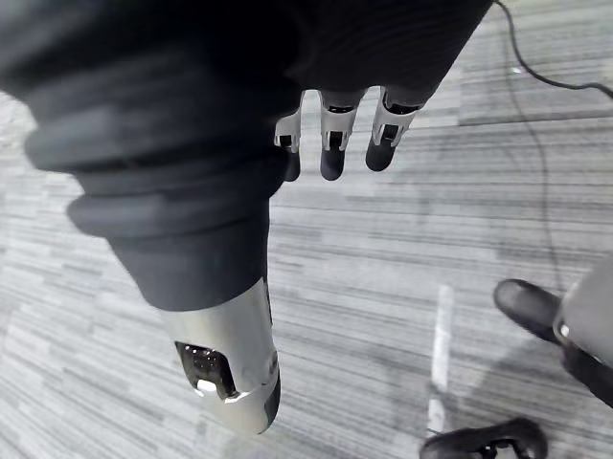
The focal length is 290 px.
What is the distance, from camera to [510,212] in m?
0.508

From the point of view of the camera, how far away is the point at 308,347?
24.02 inches

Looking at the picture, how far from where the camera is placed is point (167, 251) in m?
0.049

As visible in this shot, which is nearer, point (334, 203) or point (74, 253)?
point (334, 203)

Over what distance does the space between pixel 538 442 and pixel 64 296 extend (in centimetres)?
132.5

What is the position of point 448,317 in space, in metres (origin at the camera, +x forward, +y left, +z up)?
(0.516, -0.268, -0.139)

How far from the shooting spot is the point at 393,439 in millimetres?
515

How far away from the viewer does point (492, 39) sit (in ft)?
1.851

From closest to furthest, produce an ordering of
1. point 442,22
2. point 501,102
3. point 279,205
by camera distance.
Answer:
point 442,22 → point 501,102 → point 279,205

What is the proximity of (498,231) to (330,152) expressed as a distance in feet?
1.574

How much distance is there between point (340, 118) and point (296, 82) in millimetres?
88

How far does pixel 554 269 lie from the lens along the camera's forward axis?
469 mm

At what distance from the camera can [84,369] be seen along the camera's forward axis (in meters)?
0.896

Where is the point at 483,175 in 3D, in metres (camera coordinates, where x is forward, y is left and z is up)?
(0.535, -0.341, 0.120)

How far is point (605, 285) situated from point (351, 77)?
1.131 feet

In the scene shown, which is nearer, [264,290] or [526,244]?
[264,290]

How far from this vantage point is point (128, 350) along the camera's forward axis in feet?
2.725

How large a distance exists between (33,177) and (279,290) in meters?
1.383

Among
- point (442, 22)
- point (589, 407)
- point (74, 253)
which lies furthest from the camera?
point (74, 253)

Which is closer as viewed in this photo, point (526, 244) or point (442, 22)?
point (442, 22)

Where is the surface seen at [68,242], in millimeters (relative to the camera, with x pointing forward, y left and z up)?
(1065, 850, -8)

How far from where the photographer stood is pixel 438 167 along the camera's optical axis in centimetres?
57.0

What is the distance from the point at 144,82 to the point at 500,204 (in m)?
0.612
